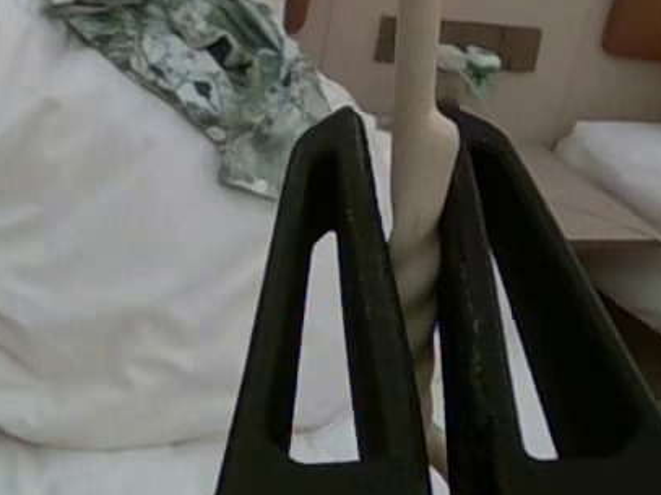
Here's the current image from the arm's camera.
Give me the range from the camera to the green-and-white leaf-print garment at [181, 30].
Approximately 1001 mm.
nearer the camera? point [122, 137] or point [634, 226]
Looks like point [122, 137].
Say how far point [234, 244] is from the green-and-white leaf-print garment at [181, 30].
Around 218 mm, point to point.
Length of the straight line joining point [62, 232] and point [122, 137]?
Approximately 98 mm.
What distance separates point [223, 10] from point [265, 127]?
Roughly 140 mm in a straight line.
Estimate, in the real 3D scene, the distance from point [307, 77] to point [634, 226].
Roughly 989 mm.
